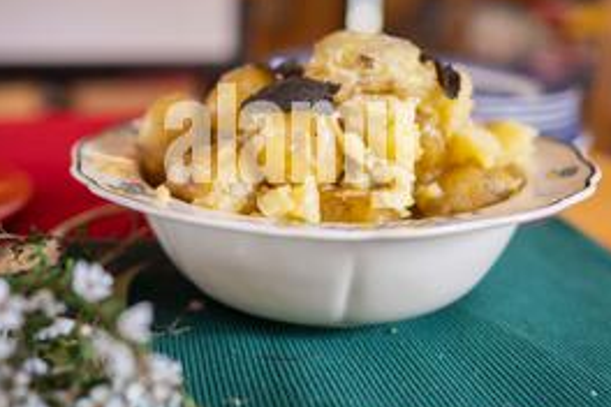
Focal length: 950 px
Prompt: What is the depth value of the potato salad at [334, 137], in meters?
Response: 0.43 meters

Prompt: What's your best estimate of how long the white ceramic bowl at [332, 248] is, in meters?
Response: 0.24 meters

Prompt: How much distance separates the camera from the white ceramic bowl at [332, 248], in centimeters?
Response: 41 centimeters

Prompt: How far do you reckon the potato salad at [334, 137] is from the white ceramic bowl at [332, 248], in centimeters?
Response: 5 centimeters

